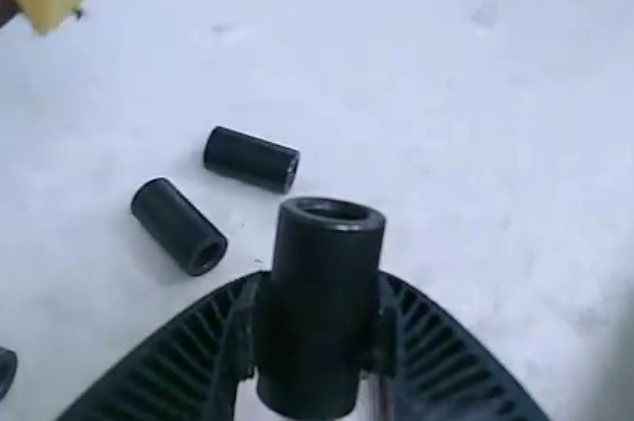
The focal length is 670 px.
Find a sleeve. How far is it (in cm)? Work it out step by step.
Pixel: (323, 239)
Edges: (304, 419), (329, 198)
Apparent size = sqrt((329 - 304)^2 + (419 - 198)^2) = 222 px
Actual size: about 4.2 cm
Depth = focal length * actual size / apparent size = 670 * 4.2 / 222 = 12.7 cm
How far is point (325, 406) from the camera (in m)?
0.12
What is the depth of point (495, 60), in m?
0.33
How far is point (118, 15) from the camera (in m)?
0.31
